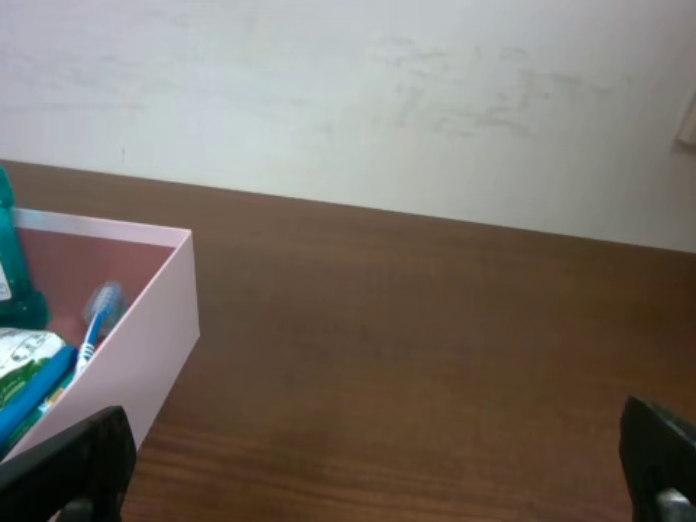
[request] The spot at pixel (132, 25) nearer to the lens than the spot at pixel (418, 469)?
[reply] no
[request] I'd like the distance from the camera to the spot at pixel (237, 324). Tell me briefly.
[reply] About 39.1 cm from the camera.
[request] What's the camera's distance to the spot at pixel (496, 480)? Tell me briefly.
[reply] That's 28.5 cm.
